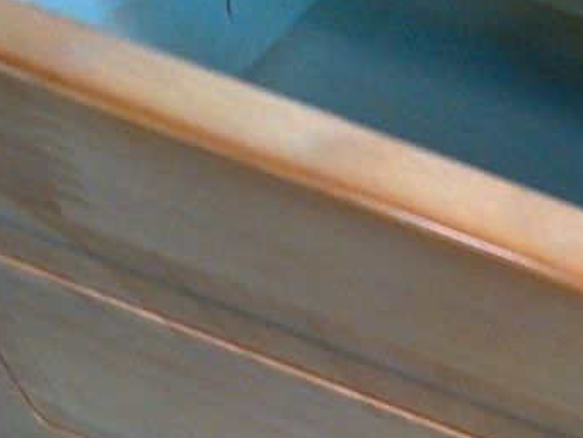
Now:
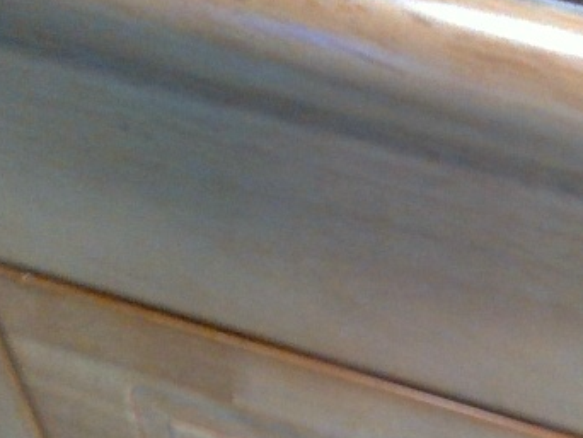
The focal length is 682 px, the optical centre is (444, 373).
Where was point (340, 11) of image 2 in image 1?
out of view
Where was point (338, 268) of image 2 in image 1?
out of view
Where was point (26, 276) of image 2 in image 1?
out of view
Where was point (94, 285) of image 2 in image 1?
out of view
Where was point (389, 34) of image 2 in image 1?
out of view
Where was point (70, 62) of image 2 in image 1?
out of view
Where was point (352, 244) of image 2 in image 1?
out of view
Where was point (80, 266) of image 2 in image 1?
out of view
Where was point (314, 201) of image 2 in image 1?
out of view
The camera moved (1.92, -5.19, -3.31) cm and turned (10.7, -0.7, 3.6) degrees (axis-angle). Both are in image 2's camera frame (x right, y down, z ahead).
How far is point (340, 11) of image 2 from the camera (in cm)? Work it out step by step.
Same point in image 1: out of view, so can't triangulate
Estimated depth ≈ 9.3 cm
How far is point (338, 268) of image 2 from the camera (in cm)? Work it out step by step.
Same point in image 1: out of view, so can't triangulate
Estimated depth ≈ 13.7 cm
